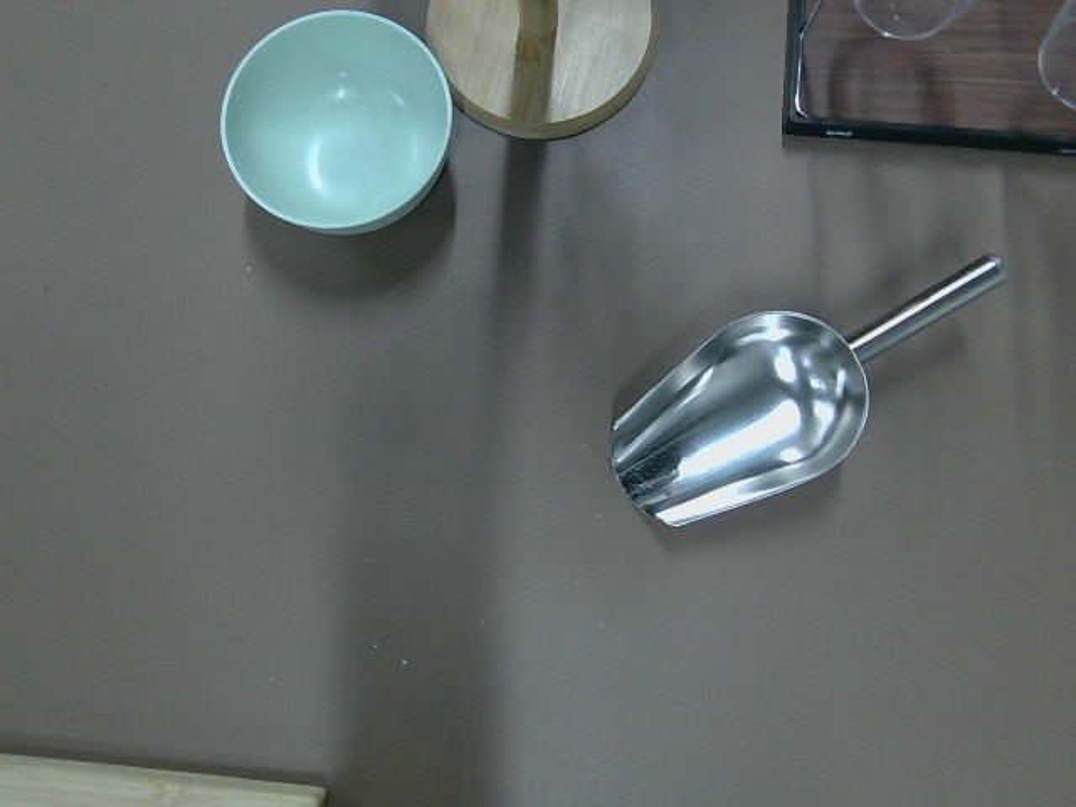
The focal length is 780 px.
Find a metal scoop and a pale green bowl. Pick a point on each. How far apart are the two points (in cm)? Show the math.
Metal scoop: pixel (760, 411), depth ≈ 44.7 cm
Pale green bowl: pixel (338, 101), depth ≈ 49.5 cm
Offset in the image plane ≈ 32.2 cm
Depth offset = 49.5 - 44.7 = 4.8 cm
Distance = sqrt(offset in the image plane^2 + depth offset^2) = sqrt(32.2^2 + 4.8^2) = 32.6 cm
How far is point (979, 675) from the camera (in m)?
0.445
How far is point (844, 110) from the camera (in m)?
0.494
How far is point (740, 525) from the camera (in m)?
0.462
